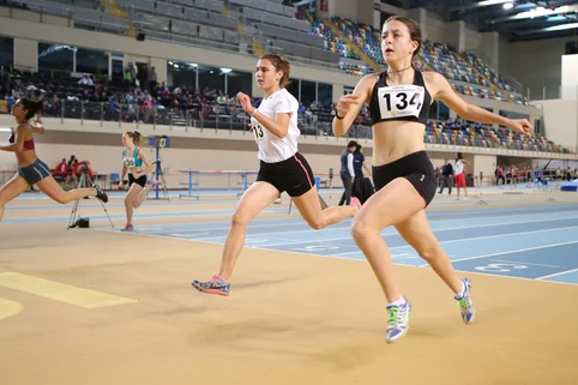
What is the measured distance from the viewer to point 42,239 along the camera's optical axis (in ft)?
36.6

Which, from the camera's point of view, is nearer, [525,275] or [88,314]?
[88,314]

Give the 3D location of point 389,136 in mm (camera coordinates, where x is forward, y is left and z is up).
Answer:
(4933, -727, 409)

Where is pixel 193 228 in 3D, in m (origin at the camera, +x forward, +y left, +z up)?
(13.88, 1.95, -0.74)

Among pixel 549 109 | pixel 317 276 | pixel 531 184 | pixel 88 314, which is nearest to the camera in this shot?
pixel 88 314

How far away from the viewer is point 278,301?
20.2 feet

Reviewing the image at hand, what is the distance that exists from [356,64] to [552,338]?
44879 millimetres

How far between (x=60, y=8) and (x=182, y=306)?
99.1 ft

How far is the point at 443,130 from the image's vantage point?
49.9 meters

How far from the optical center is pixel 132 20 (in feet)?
116

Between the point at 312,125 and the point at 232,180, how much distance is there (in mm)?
5475

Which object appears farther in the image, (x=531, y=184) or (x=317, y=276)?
(x=531, y=184)

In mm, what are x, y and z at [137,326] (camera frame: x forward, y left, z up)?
(5087, 1137, -1006)

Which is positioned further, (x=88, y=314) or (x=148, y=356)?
(x=88, y=314)

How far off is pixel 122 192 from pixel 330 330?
25847 millimetres

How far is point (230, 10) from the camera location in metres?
43.4

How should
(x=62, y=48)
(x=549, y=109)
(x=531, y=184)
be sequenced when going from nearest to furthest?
(x=62, y=48) → (x=531, y=184) → (x=549, y=109)

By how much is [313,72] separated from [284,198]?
18.6 metres

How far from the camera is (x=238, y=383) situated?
3.74 meters

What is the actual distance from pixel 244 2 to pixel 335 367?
4243 cm

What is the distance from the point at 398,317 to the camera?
4.65 metres

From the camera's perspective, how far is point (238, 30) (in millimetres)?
41708

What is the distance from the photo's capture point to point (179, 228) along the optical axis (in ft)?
45.4
